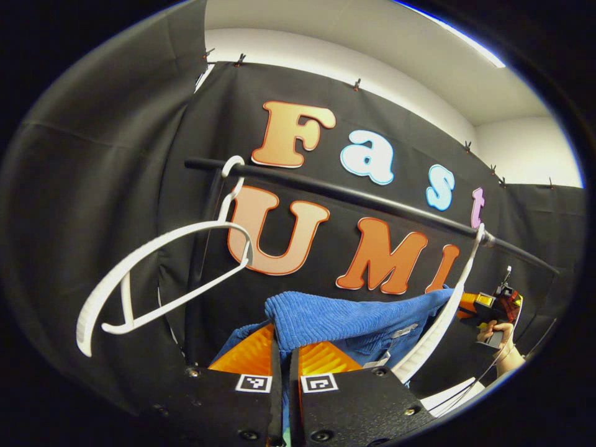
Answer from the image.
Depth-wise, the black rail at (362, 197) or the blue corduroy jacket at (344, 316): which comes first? The blue corduroy jacket.
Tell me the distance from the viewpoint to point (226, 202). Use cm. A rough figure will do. 23 centimetres.
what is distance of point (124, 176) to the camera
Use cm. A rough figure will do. 37 centimetres.
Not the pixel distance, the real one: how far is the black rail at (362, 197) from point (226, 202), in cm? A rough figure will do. 16 centimetres.
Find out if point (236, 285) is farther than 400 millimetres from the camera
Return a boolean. True
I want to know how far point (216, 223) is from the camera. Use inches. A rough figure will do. 8 inches.
